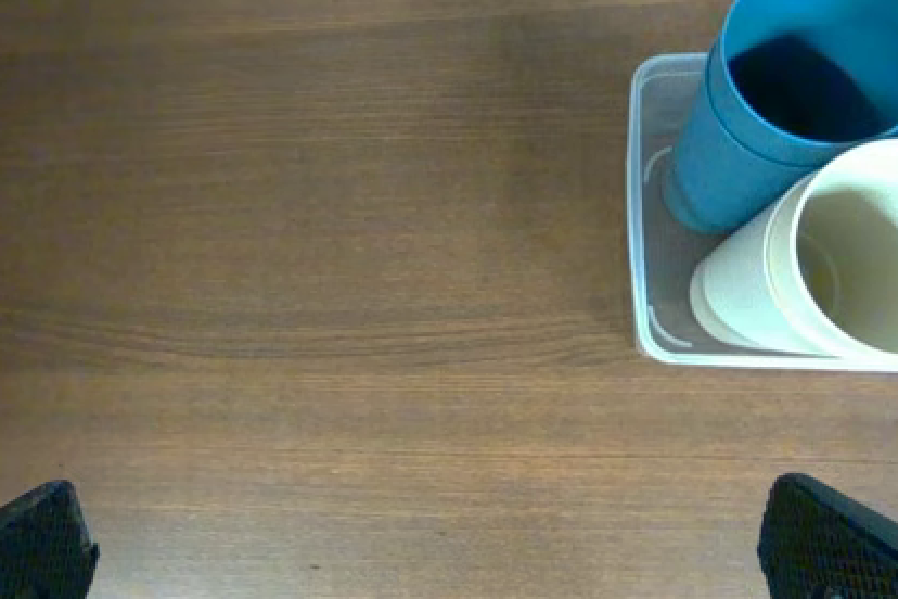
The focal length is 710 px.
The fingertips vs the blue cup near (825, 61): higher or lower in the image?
The fingertips are lower in the image.

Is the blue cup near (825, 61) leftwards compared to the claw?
no

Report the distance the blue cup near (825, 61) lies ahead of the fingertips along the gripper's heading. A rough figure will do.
0.31 m ahead.

